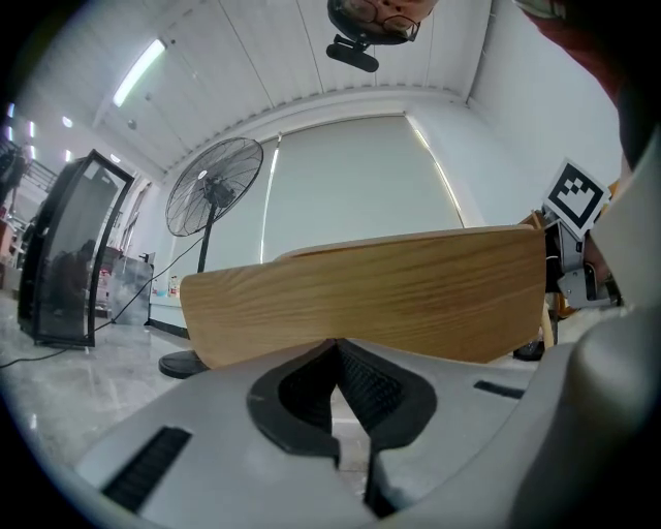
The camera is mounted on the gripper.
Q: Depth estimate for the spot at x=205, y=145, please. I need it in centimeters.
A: 186.0 centimeters.
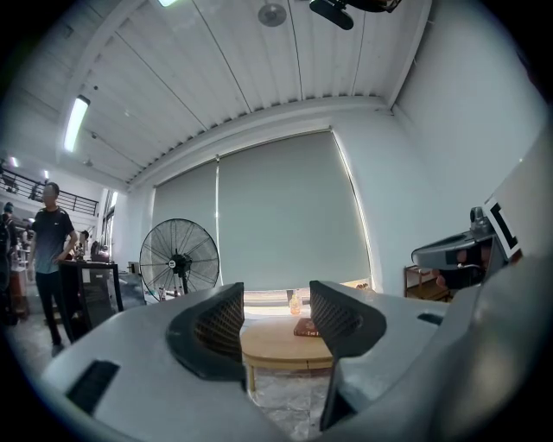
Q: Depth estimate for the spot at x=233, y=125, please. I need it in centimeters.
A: 156.5 centimeters.
